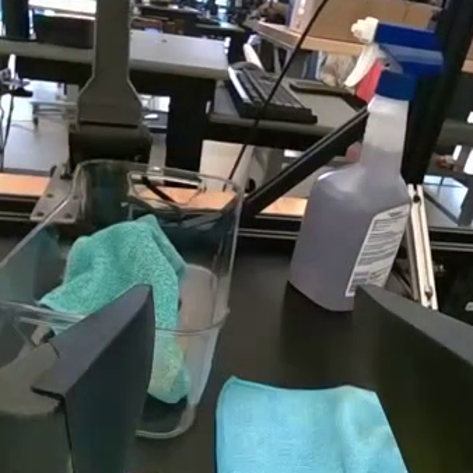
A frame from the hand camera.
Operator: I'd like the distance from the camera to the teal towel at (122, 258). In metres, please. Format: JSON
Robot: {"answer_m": 0.374}
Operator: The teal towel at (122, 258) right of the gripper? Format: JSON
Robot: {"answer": false}
